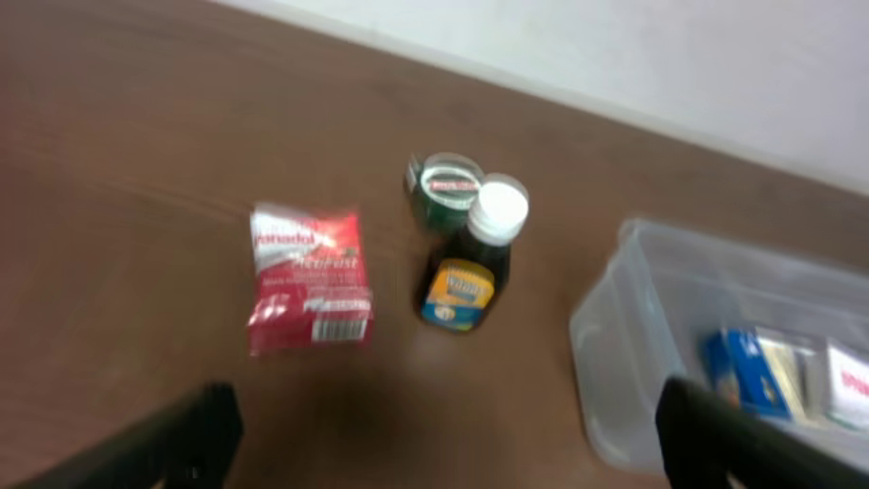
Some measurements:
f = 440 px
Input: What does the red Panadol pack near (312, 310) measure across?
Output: ~6.2 centimetres.
